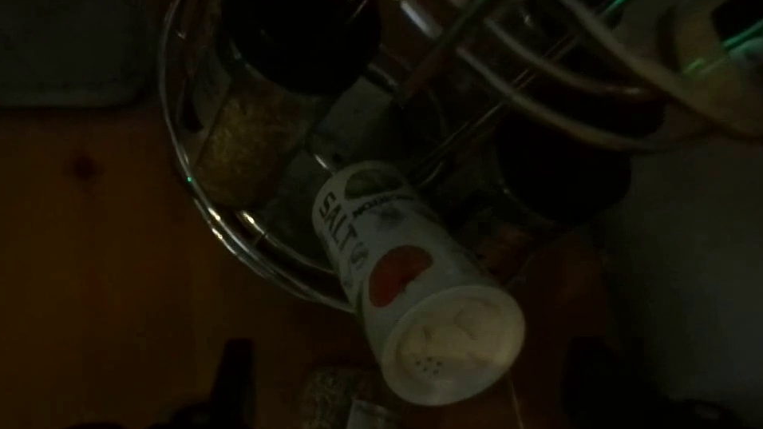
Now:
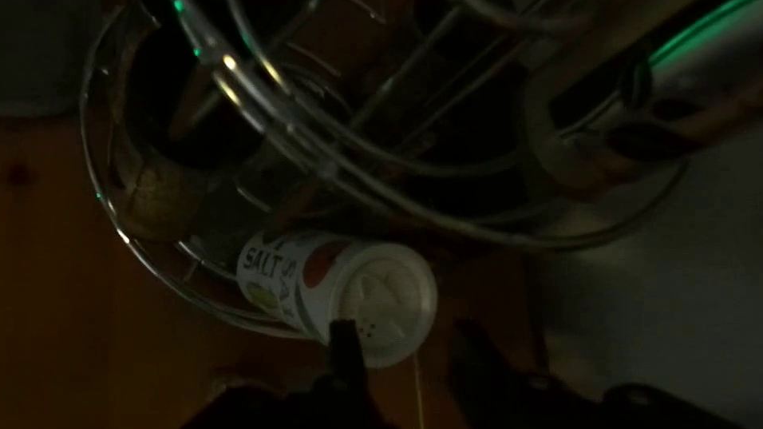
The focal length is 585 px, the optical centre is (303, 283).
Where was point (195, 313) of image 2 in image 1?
[277, 307]
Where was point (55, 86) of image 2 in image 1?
[116, 75]
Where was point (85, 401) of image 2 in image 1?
[173, 405]
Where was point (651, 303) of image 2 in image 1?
[741, 273]
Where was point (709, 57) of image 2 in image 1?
out of view
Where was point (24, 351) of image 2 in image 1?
[104, 354]
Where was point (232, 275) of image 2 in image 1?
[316, 261]
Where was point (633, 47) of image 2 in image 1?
out of view
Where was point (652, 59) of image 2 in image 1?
out of view
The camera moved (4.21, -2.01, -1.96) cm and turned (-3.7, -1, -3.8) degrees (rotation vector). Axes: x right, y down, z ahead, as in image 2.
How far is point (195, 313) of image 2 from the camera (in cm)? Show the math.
Same point in image 1: (277, 307)
Lens distortion: small
Without the rotation = (277, 307) rotated by (3.7, 1, 3.8) degrees = (287, 268)
Shift in x = 287 - 195 = 92 px
Pixels from centre = 287 - 303 = -16 px
Depth = (focal length * move right - pixels from centre * move ahead) / shift = (585 * 4.21 - (-16) * (-1.96)) / 92 = (2462.85 - 31.36) / 92 = 2431.49 / 92 = 26.4 cm
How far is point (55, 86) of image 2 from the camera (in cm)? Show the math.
Same point in image 1: (116, 75)
Lens distortion: small
Without the rotation = (116, 75) rotated by (3.7, 1, 3.8) degrees = (138, 21)
Shift in x = 138 - 55 = 83 px
Pixels from centre = 138 - 303 = -165 px
Depth = (focal length * move right - pixels from centre * move ahead) / shift = (585 * 4.21 - (-165) * (-1.96)) / 83 = (2462.85 - 323.4) / 83 = 2139.45 / 83 = 25.8 cm
